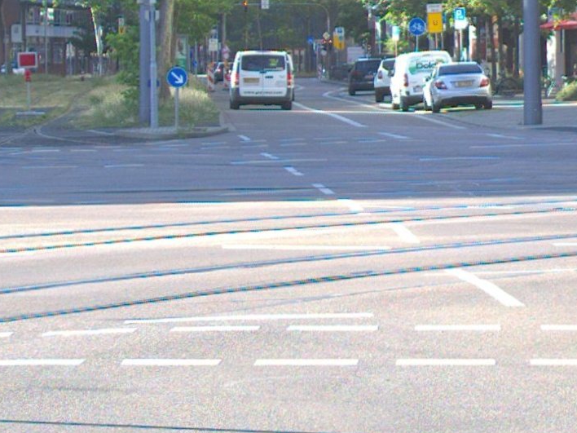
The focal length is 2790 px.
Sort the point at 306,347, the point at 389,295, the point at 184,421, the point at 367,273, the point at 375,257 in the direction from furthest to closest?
the point at 375,257 → the point at 367,273 → the point at 389,295 → the point at 306,347 → the point at 184,421

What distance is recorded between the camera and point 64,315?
17.7 m

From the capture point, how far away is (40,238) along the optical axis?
983 inches

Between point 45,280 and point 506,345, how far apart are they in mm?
5740

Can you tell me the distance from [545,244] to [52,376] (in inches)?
397

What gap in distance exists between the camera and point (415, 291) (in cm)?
1858

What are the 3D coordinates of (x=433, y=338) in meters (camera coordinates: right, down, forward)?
(0.81, 0.68, 15.62)

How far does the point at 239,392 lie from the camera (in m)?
13.1

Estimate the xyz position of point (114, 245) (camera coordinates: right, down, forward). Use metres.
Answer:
(-1.48, 0.24, 23.79)

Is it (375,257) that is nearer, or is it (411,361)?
(411,361)

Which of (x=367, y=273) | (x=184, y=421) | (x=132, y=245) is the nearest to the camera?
(x=184, y=421)

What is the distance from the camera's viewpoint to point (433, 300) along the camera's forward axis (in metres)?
18.1

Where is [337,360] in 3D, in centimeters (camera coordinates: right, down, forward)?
(25, 74, 1445)

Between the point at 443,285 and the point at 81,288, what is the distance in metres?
2.55

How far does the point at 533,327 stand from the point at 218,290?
3648 mm

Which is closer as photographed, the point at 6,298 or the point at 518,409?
the point at 518,409

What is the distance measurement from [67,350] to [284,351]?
120cm

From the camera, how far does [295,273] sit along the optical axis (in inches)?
813

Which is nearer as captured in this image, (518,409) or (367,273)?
(518,409)

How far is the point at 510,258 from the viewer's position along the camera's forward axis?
21630 mm

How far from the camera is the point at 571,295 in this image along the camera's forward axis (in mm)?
18197

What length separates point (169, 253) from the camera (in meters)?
22.4

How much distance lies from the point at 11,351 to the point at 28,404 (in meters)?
2.61
